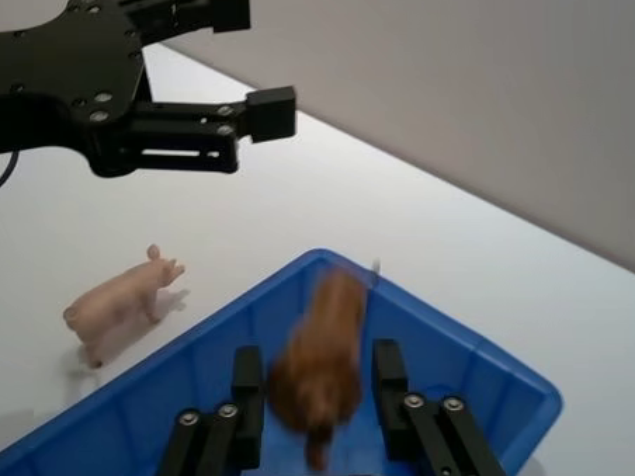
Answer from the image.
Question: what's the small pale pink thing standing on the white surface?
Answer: it's a toy pig.

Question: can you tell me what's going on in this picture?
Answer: a black gripper is over a blue bin with a blurry brown toy between its fingers, while a pink toy pig stands on the white table and another black robot arm pokes in from the upper left.

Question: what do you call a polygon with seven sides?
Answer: a seven-sided polygon is called a heptagon.

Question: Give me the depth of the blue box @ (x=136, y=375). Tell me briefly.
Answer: Around 289 mm.

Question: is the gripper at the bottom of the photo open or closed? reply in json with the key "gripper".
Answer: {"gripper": "open"}

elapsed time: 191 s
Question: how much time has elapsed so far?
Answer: 191 seconds

